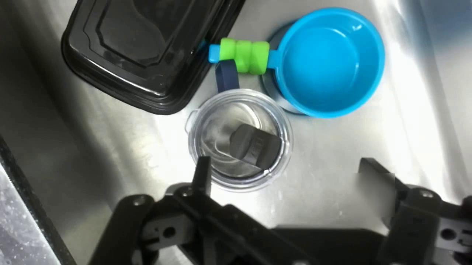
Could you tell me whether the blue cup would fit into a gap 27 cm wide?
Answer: Yes.
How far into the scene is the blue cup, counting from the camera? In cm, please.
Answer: 33.2
